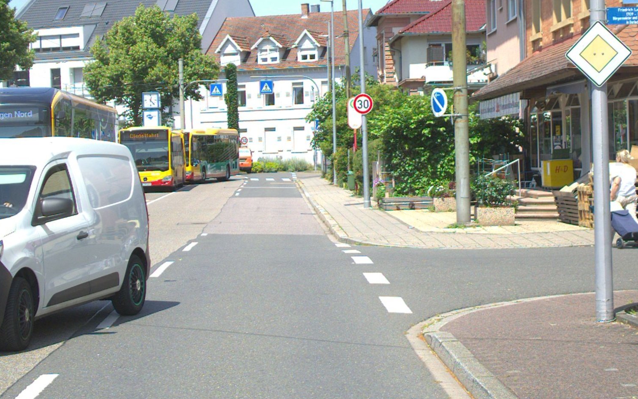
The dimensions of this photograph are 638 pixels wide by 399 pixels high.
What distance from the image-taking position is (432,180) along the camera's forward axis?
41631mm

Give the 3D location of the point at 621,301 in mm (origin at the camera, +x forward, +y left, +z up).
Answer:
(15656, -3237, -1078)

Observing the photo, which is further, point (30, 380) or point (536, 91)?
point (536, 91)

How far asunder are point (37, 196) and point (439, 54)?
2324 inches

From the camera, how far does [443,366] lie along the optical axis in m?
11.4

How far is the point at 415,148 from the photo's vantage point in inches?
1640

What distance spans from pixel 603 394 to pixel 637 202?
1568 cm

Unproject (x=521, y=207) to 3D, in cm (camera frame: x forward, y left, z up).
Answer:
(3043, -423, -17)

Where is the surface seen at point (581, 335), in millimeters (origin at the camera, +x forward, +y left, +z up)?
(12137, -2173, -1117)

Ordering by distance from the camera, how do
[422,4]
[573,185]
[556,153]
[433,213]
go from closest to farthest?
[573,185] < [433,213] < [556,153] < [422,4]

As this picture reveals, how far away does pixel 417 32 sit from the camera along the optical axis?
72683 millimetres

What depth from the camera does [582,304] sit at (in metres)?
15.3

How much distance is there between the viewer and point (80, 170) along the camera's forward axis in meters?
13.7

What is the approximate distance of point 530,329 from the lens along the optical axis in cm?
1279

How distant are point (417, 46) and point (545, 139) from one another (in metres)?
37.7

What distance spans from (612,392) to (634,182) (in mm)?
15537

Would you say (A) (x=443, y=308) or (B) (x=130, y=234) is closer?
(B) (x=130, y=234)

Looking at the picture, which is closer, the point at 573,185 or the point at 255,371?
the point at 255,371

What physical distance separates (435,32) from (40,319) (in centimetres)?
6169

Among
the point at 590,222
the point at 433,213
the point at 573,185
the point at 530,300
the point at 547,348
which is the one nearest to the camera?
the point at 547,348

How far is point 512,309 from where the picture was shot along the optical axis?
619 inches

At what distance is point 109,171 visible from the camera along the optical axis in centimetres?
1414

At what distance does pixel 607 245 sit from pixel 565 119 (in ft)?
40.5
